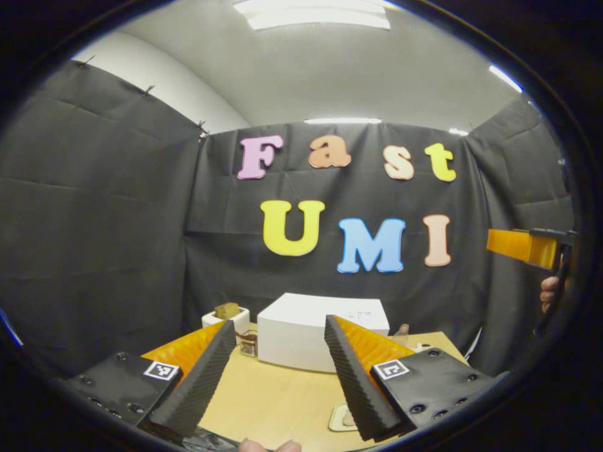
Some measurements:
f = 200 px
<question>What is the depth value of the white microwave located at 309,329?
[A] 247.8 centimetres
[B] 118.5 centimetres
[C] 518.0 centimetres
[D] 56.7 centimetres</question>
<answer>D</answer>
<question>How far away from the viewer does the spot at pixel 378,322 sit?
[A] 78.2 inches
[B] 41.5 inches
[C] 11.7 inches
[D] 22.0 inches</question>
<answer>D</answer>
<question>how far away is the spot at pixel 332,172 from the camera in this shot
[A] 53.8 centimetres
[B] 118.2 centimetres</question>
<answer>B</answer>
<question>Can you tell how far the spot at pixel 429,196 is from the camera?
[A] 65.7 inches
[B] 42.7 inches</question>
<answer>B</answer>
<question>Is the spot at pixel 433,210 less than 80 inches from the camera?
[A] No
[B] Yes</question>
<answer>B</answer>
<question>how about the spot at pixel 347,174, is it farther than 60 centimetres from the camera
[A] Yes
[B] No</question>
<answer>A</answer>
